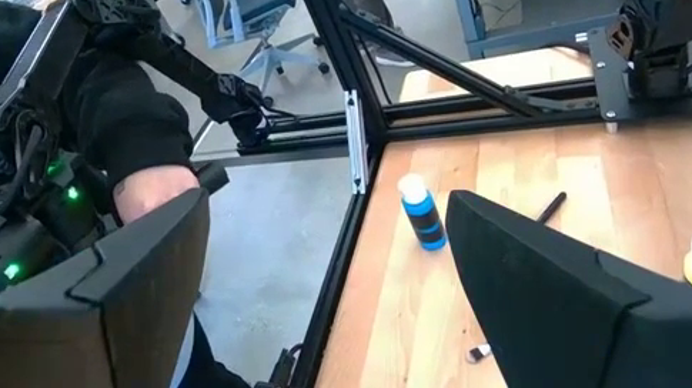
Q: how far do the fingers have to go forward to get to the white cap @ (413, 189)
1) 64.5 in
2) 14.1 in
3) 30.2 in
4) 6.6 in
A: 2
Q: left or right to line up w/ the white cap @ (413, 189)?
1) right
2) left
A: 1
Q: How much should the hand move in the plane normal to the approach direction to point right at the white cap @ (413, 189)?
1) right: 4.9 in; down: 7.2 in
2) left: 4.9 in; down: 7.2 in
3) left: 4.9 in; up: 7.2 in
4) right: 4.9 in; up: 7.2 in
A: 1
